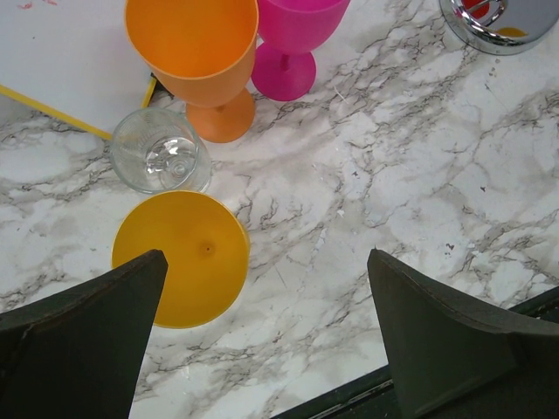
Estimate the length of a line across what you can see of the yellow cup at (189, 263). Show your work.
True span: about 8.2 cm
Edges: (144, 202), (224, 309)
Span in the image = sqrt((224 - 144)^2 + (309 - 202)^2) = 134 px
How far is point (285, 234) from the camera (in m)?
0.378
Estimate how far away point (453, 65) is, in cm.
40.3
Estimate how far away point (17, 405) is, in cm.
6.8
